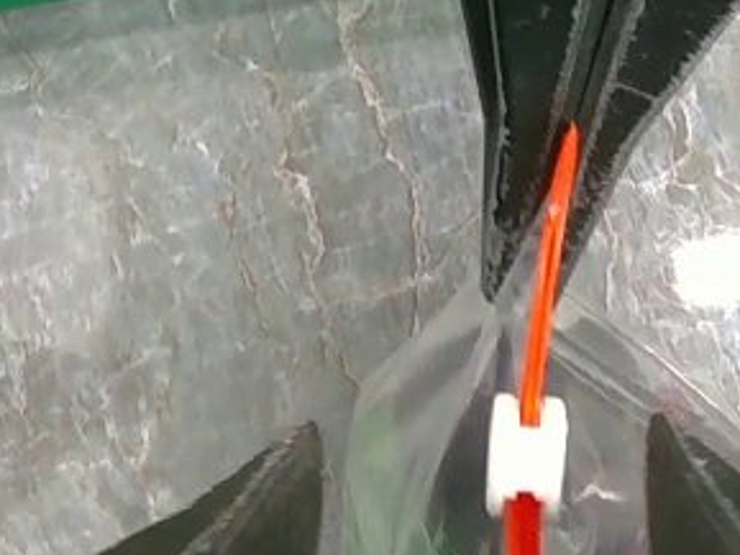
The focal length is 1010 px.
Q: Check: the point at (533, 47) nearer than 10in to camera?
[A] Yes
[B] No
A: A
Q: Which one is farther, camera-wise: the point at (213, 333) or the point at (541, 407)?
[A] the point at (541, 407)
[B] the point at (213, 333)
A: B
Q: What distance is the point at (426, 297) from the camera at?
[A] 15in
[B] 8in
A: A
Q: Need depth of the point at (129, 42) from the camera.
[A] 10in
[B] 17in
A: B
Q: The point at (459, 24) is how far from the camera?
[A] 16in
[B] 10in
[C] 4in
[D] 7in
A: A
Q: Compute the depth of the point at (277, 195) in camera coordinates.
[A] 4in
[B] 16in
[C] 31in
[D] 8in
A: B
